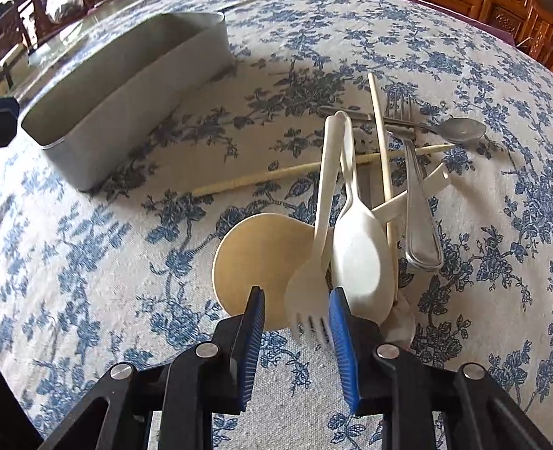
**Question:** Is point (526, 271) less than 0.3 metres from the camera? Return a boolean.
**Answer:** true

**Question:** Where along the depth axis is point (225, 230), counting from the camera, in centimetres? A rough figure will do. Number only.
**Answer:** 17

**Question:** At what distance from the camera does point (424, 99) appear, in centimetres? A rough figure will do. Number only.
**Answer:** 23

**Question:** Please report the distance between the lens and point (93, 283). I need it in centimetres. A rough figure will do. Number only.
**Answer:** 15

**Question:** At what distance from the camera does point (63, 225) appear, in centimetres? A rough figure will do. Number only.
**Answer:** 18

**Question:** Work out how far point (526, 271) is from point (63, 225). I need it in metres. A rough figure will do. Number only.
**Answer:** 0.34

